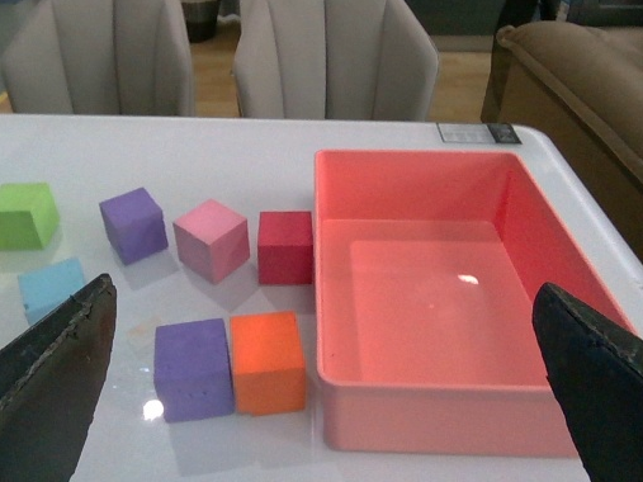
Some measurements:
left or right for the resting block at column 190, row 360
1: right 2: left
2
Distance from the jaw tips to the resting block at column 190, row 360 along the approach axis?
1: 45.7 centimetres 2: 21.1 centimetres
2
From what the wrist cam shows, up or down to be dead-on the resting block at column 190, row 360?
1: down 2: up
1
